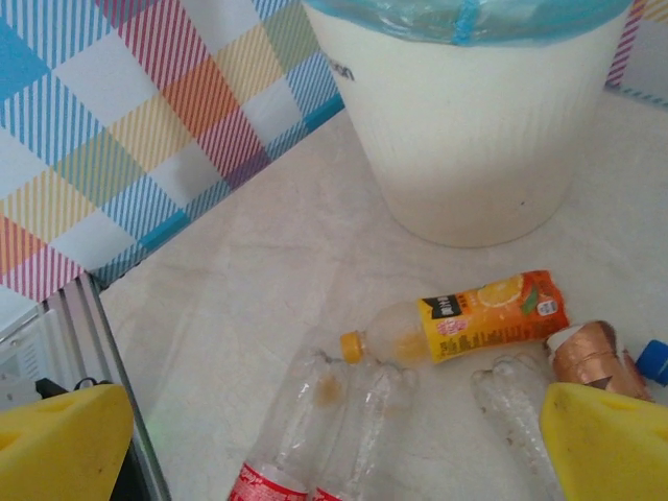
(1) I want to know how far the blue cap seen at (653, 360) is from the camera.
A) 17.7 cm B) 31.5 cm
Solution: B)
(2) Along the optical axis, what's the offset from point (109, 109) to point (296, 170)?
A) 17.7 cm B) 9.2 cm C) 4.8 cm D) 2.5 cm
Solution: B)
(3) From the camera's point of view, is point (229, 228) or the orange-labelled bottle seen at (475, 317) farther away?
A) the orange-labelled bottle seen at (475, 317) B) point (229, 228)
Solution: B)
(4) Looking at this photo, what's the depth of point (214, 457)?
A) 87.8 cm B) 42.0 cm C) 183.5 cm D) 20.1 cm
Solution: B)
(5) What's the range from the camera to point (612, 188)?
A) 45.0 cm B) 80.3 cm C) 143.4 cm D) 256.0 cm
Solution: A)
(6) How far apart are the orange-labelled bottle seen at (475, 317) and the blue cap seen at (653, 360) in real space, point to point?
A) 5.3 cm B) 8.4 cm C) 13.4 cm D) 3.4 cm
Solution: C)
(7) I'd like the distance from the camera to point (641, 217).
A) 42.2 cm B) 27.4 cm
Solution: A)
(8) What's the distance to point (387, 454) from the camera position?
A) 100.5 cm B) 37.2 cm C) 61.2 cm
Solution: B)
